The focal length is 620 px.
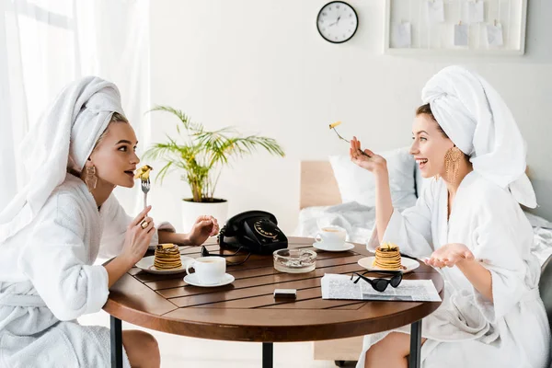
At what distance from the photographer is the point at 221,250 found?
6.79 ft

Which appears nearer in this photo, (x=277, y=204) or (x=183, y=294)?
(x=183, y=294)

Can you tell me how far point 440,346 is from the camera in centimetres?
181

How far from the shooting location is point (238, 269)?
183cm

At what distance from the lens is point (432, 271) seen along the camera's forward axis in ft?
5.96

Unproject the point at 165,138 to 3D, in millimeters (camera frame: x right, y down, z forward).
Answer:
(-811, -333, 4531)

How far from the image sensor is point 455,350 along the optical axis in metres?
1.79

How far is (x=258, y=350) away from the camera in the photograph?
3076 millimetres

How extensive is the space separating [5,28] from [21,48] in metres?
0.17

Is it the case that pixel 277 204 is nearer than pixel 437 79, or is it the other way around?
pixel 437 79

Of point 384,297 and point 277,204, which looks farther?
point 277,204

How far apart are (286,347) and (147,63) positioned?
241cm

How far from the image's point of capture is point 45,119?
1.78 metres

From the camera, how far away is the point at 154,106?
4.48m

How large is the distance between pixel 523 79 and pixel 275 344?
2.66 meters

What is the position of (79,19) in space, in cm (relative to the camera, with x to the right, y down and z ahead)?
(-114, -95, 359)

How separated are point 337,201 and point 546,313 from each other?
2.45 meters

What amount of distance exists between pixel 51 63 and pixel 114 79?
1.03 metres

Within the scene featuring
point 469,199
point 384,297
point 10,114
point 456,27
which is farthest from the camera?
point 456,27

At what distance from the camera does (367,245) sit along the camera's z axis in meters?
2.18

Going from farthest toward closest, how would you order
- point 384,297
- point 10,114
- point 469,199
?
1. point 10,114
2. point 469,199
3. point 384,297

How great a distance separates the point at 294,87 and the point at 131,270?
2872mm

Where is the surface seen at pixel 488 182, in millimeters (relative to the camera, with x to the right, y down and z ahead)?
(653, -4, 1905)
